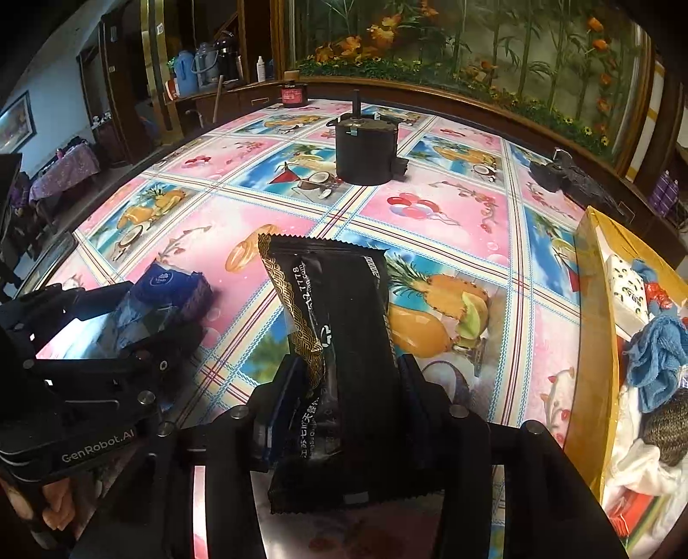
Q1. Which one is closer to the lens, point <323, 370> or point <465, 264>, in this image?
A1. point <323, 370>

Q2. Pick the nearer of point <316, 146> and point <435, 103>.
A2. point <316, 146>

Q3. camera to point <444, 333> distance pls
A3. approximately 5.6 inches

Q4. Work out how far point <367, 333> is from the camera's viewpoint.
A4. approximately 4.3 inches

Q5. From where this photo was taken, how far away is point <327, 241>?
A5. approximately 5.6 inches

